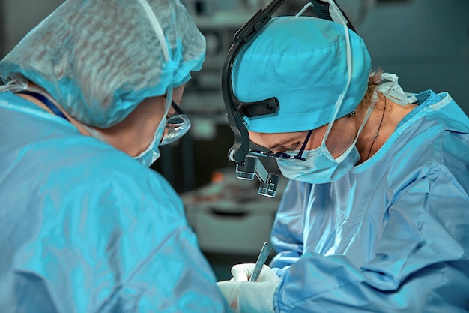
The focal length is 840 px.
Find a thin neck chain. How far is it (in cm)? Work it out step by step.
Location: (377, 131)
Endpoints: (367, 159), (385, 97)
Apparent size = √((385 − 367)² + (159 − 97)²) = 65 px
True size ≈ 10.6 cm
Distance from the camera = focal length × true size ÷ apparent size = 840 × 10.6 ÷ 65 = 137.0 cm
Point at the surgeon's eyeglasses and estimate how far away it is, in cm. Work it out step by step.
Location: (283, 154)
Endpoints: (250, 154), (305, 148)
Apparent size = √((305 − 250)² + (154 − 148)²) = 55 px
True size ≈ 8.9 cm
Distance from the camera = focal length × true size ÷ apparent size = 840 × 8.9 ÷ 55 = 135.9 cm
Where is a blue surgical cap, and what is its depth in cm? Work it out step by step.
Location: (301, 73)
Endpoints: (234, 88), (368, 55)
Apparent size = √((368 − 234)² + (88 − 55)²) = 138 px
True size ≈ 21.5 cm
Distance from the camera = focal length × true size ÷ apparent size = 840 × 21.5 ÷ 138 = 130.9 cm
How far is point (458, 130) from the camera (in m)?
1.313
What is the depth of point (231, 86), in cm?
132.0
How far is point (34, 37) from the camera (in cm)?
106.4
